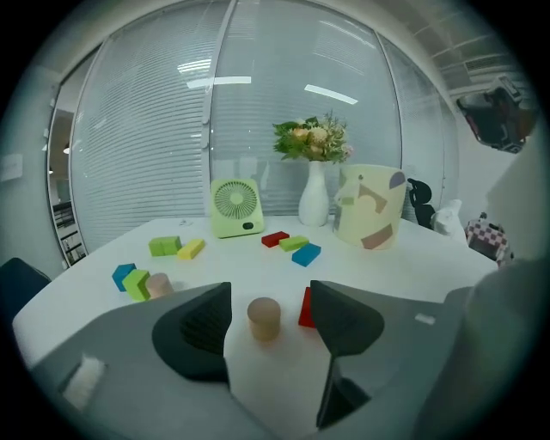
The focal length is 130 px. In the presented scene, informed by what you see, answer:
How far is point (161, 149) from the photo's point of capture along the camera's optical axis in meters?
0.382

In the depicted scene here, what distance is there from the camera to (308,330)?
0.104 meters

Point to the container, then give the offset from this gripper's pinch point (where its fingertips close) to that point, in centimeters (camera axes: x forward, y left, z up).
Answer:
(369, 206), offset (12.7, -19.1, 8.1)

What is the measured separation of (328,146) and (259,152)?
0.887 feet

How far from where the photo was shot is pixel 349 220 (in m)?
0.278

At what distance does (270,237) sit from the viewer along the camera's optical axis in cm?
28.7

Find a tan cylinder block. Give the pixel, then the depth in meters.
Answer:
[265, 318], 0.090 meters

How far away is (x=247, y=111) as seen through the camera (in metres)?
0.410

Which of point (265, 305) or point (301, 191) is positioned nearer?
point (265, 305)

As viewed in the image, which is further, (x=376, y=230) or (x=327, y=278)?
(x=376, y=230)

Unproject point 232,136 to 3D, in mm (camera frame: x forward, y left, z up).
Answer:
(430, 159, 318)

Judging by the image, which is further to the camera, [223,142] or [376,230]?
[223,142]

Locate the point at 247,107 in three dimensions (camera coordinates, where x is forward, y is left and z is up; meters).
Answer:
(0.405, 0.106, 0.435)

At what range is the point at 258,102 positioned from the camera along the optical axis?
406mm

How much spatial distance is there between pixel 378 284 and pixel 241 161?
0.531m

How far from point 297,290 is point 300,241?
11.8 centimetres

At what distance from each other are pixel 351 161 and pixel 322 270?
57.6 centimetres

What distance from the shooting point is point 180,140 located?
15.39 inches

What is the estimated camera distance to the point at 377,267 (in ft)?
0.626
